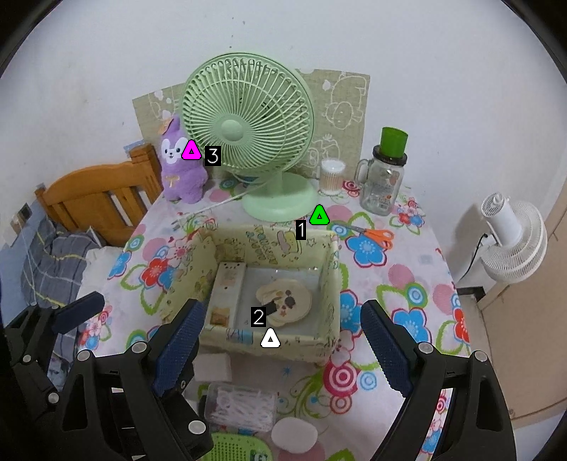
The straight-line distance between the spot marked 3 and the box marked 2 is 43.8 cm.
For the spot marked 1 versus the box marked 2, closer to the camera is the box marked 2.
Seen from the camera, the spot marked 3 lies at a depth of 43.9 cm.
